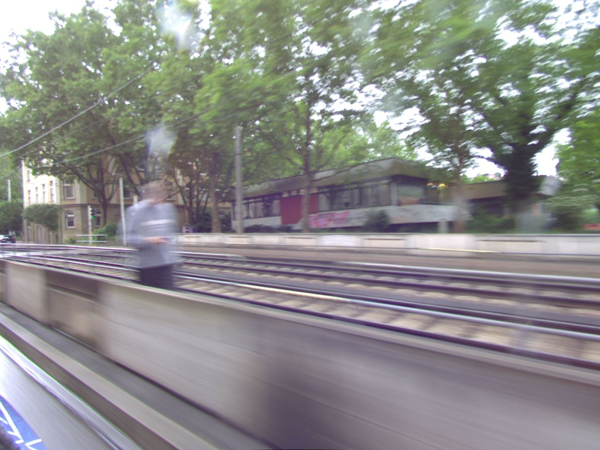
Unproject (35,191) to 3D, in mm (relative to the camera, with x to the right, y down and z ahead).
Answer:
(-39409, -4808, 55797)

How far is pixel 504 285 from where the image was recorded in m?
8.57

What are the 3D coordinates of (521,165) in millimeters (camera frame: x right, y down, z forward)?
(15281, -3955, 25836)

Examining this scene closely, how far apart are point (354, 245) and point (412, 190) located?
56.8 feet

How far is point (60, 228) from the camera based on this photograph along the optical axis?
4908 cm

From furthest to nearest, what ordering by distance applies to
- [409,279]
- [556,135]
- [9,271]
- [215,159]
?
[215,159], [556,135], [409,279], [9,271]

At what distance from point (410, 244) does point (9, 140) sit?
40.5 m

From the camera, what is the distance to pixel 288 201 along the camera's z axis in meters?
35.5

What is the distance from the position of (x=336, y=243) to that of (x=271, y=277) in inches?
212

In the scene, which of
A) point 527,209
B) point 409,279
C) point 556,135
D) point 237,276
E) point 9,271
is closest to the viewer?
point 9,271

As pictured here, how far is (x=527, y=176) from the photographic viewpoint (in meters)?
25.9

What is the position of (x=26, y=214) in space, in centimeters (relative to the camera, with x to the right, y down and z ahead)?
(-4255, -163, 5809)

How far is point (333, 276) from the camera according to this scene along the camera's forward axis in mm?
9991

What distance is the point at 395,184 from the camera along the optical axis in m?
28.1

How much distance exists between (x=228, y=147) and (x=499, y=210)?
2864cm

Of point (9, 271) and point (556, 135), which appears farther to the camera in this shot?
point (556, 135)

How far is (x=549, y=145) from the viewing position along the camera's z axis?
23650 mm

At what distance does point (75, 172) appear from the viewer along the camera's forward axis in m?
40.2

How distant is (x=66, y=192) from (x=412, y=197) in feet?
149

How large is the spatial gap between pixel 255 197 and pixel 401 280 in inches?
1170

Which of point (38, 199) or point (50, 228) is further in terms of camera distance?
point (38, 199)

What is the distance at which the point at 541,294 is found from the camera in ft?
22.3

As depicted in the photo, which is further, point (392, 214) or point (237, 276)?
point (392, 214)
